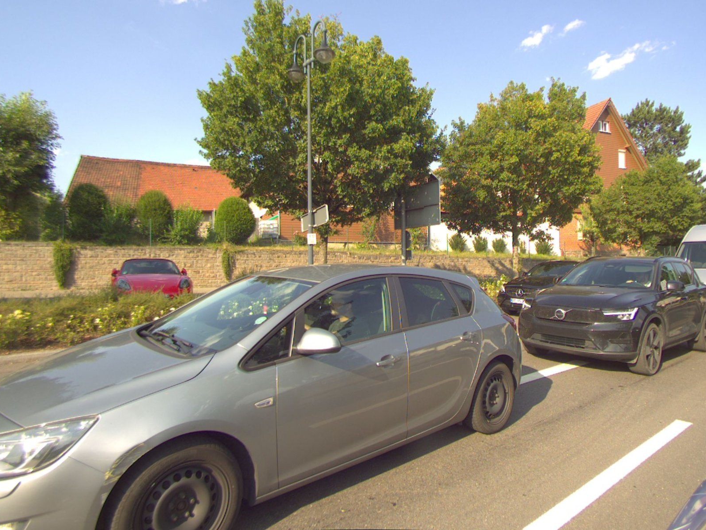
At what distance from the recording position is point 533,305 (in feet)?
21.3

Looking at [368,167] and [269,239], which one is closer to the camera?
[368,167]

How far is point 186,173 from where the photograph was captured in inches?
1662

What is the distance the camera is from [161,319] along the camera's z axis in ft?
11.7

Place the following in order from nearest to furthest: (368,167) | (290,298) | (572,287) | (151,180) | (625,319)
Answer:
(290,298)
(625,319)
(572,287)
(368,167)
(151,180)

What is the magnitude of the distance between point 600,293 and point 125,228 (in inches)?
826

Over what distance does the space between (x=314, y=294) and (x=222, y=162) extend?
11.0m

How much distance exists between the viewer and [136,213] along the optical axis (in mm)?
21879

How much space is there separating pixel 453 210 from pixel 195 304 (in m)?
17.4

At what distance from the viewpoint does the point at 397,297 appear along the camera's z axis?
10.9 feet

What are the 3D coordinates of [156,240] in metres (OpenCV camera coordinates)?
(-9.66, -1.17, 21.94)

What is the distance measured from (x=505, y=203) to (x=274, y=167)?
523 inches

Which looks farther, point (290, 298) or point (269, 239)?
point (269, 239)

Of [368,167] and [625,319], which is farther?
[368,167]

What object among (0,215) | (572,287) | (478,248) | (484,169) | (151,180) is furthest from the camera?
(151,180)

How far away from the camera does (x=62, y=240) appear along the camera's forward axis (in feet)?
63.0

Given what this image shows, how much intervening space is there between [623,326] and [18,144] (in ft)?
78.1

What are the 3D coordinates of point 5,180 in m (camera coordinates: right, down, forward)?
(-14.40, -3.38, 18.74)

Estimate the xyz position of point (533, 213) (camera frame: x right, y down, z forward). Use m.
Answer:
(7.36, -2.01, 17.51)

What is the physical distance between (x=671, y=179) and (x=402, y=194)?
17059mm

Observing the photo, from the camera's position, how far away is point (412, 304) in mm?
3931

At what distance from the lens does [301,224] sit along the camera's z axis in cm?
1153

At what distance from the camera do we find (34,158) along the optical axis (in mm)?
18618
